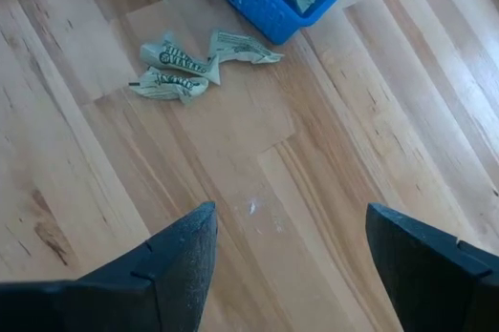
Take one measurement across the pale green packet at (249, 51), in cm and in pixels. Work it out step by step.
Real size ~ 5.3 cm
Endpoints: (210, 44), (280, 58)
Apparent size = sqrt((280 - 210)**2 + (58 - 44)**2) = 71 px
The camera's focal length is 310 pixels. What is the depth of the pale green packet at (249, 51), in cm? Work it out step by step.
Distance = focal length * real size / apparent size = 310 * 5.3 / 71 = 23.1 cm
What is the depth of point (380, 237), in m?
0.09
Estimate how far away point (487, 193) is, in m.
0.27
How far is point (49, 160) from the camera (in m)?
0.20
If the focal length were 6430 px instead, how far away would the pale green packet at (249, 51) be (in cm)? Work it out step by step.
Distance = focal length * real size / apparent size = 6430 * 5.3 / 71 = 480.0 cm
